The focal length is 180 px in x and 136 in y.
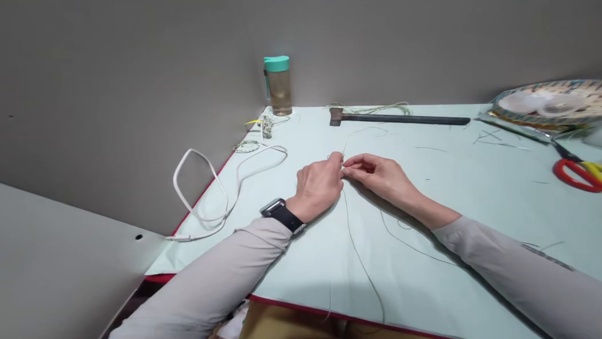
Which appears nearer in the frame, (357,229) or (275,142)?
(357,229)

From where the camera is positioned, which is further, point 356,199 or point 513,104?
point 513,104

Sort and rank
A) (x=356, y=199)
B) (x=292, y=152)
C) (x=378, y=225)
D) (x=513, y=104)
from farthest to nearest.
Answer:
(x=513, y=104), (x=292, y=152), (x=356, y=199), (x=378, y=225)

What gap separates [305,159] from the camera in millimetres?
400

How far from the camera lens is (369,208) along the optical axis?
300 millimetres

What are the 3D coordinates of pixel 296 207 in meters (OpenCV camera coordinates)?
(-0.007, 0.069, 0.242)

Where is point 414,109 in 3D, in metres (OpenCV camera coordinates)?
(0.317, -0.222, 0.550)

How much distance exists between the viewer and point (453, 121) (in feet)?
1.579

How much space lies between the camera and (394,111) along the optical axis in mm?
547

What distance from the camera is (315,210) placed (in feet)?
0.807

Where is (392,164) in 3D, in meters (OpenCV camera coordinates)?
(0.135, -0.009, 0.284)

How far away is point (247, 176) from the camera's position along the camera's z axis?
0.355 metres

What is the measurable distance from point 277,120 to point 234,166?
24.6 cm

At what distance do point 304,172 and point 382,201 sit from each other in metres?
0.146

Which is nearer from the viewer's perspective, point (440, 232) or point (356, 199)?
point (440, 232)

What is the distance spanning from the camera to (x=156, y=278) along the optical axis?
0.730 ft

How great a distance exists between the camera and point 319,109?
1.863 feet

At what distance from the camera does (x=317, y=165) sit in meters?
0.274

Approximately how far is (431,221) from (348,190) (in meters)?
0.123

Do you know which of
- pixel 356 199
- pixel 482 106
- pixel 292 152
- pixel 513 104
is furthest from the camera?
pixel 482 106

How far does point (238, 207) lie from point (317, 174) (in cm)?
15.7

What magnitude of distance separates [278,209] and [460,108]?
0.623 meters

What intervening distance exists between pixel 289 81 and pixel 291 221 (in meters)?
0.475
